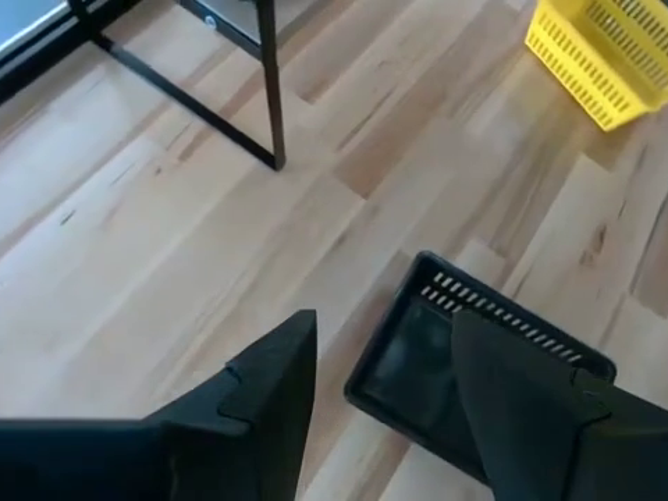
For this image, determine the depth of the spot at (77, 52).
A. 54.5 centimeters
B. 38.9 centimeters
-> B. 38.9 centimeters
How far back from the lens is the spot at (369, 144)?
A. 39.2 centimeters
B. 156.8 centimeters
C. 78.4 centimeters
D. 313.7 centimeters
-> A. 39.2 centimeters
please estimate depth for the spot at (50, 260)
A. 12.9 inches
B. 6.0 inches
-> A. 12.9 inches
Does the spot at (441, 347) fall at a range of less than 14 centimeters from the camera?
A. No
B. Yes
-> A. No
